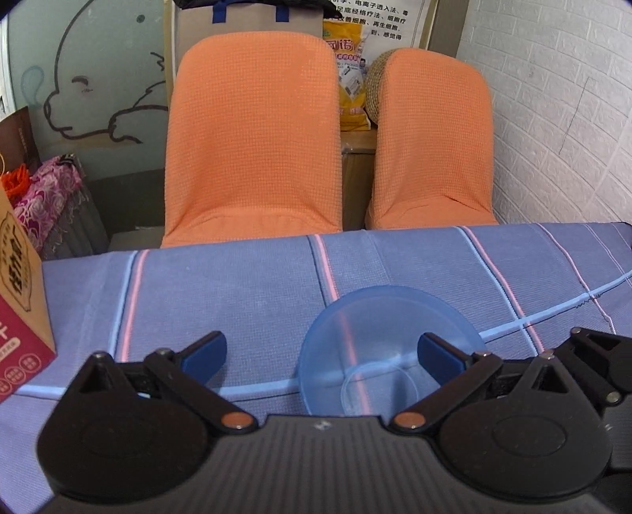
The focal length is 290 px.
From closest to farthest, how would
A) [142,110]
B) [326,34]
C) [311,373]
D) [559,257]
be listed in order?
[311,373] → [559,257] → [326,34] → [142,110]

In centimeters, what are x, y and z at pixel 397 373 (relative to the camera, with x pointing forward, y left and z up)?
(16.6, -4.3, -6.7)

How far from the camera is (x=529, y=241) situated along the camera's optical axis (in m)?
0.279

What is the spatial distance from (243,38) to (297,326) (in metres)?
0.564

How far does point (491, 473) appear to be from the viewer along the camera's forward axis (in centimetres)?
3.8

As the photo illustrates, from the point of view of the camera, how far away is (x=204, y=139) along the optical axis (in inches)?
20.37

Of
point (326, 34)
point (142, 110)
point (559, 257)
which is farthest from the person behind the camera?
point (142, 110)

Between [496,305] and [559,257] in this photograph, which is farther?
[559,257]

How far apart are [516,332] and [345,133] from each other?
86.9cm

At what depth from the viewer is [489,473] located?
0.039 meters

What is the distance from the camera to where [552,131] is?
582 millimetres

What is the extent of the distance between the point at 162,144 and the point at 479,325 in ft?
3.991

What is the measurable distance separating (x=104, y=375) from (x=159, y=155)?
1.215 meters

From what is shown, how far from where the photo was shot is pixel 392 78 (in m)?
0.553

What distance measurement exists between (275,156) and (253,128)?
0.245 ft

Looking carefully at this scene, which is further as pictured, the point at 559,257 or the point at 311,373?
the point at 559,257

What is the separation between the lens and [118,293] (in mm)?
177

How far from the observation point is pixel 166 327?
0.167 meters

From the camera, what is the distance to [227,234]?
0.576 metres

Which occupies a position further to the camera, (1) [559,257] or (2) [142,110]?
(2) [142,110]

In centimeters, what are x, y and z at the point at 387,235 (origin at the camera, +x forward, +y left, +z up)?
(25.2, -5.2, 2.4)

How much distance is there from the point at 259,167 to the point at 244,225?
12.7 cm

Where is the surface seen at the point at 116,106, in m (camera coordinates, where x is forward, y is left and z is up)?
(0.793, 0.809, 0.598)
